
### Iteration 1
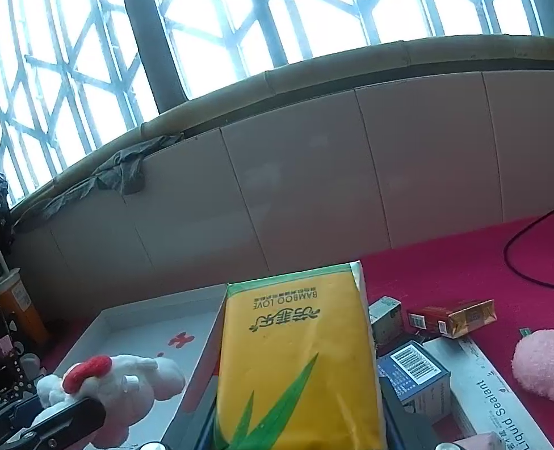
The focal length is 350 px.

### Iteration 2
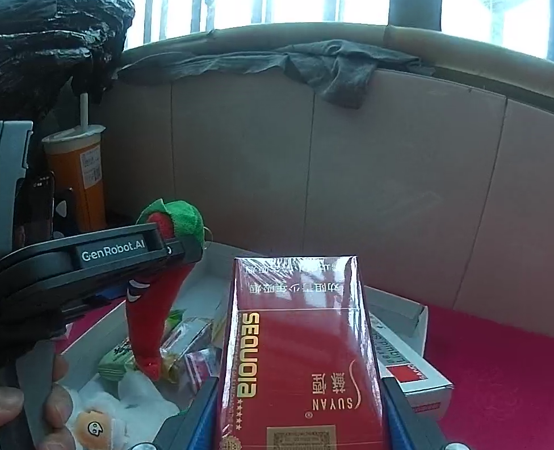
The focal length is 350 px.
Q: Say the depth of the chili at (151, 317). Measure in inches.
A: 8.2 inches.
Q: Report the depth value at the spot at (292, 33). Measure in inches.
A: 14.3 inches.
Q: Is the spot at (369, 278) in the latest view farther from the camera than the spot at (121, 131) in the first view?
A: No.
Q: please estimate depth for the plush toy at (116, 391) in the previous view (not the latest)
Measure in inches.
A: 6.7 inches.
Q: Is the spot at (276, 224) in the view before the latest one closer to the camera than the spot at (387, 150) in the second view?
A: No.
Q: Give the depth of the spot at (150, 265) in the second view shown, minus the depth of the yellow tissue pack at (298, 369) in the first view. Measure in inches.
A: 2.2 inches.
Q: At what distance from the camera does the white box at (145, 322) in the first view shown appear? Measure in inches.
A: 21.0 inches.
